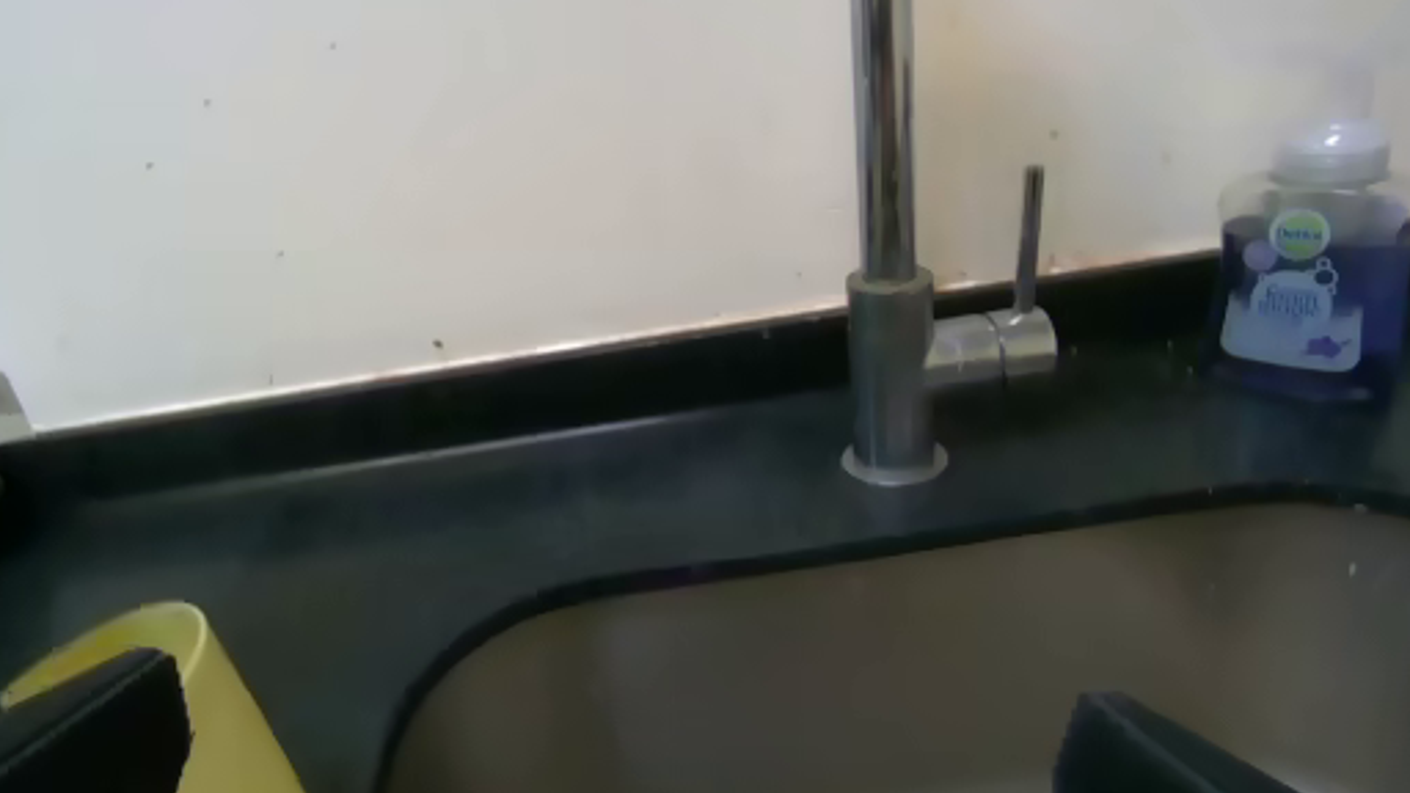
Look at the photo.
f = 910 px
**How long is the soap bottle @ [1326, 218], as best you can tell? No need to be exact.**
123 millimeters

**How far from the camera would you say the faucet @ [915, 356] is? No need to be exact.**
393 millimeters

